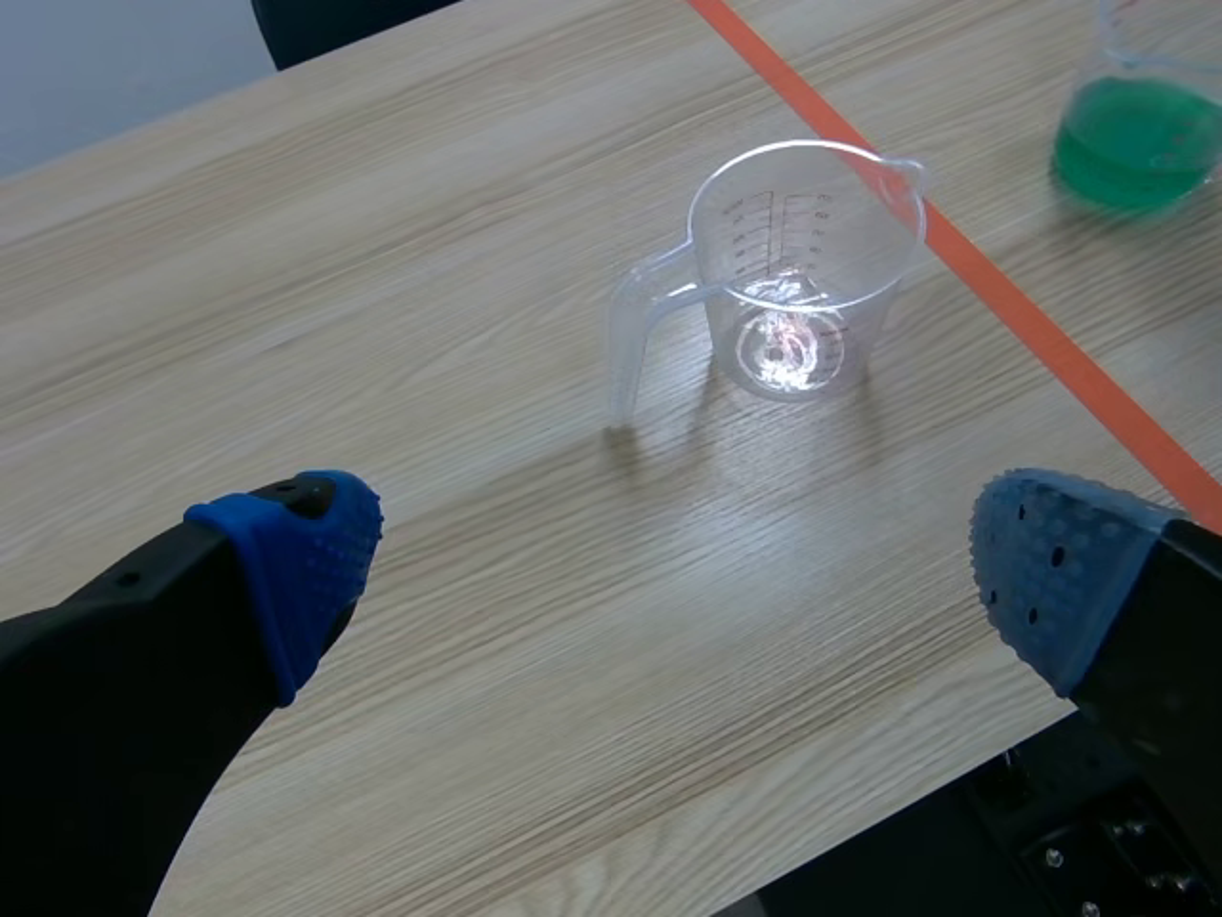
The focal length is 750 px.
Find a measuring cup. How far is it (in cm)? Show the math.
Position in the image: (804, 228)
Endpoints: (747, 153), (782, 400)
Span in pixels = sqrt((782 - 747)^2 + (400 - 153)^2) = 249 px
True span: about 11.0 cm
Depth = focal length * true span / span in pixels = 750 * 11.0 / 249 = 33.1 cm
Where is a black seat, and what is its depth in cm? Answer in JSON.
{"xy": [302, 29], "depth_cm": 54.3}
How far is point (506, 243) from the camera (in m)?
0.431
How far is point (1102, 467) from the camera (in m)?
0.325
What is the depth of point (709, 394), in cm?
36.7
